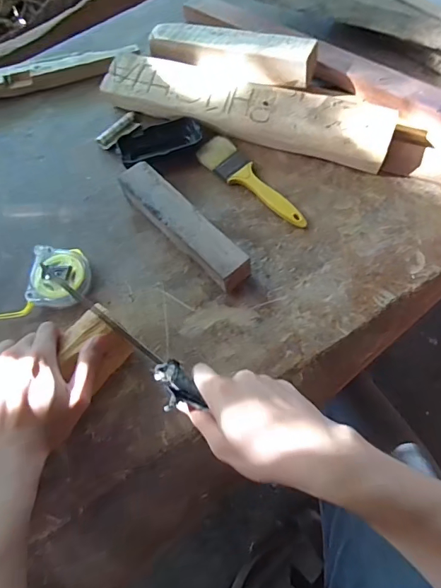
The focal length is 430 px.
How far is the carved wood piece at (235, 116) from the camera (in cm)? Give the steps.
Endpoints: (107, 69), (389, 141)
True size ~ 39.9 cm
Apparent size = sqrt((389 - 107)**2 + (141 - 69)**2) = 291 px
Depth = focal length * true size / apparent size = 430 * 39.9 / 291 = 59.0 cm
